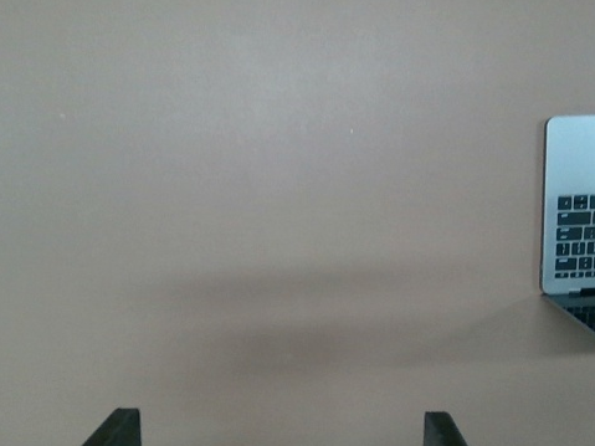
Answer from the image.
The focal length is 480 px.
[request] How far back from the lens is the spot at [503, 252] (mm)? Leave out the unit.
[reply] 568
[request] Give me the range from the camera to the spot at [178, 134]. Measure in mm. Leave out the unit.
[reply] 557
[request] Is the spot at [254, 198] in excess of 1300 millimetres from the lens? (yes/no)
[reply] No
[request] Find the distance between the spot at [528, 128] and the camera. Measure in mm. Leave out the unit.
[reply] 551
